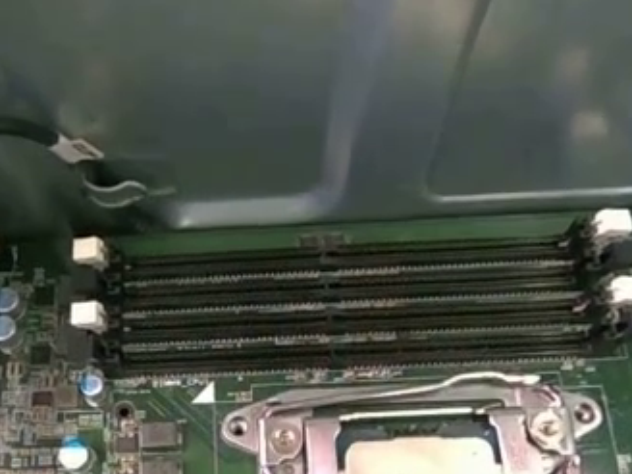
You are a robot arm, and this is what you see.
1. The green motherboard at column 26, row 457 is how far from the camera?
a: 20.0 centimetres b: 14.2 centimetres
a: 20.0 centimetres
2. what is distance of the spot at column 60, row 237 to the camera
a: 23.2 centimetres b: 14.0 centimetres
a: 23.2 centimetres
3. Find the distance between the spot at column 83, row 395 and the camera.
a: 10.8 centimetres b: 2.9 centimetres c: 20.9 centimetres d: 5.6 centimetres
c: 20.9 centimetres
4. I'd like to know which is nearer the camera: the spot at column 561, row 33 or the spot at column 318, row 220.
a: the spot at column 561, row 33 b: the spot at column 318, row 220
a: the spot at column 561, row 33
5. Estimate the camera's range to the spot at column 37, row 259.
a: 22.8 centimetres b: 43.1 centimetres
a: 22.8 centimetres
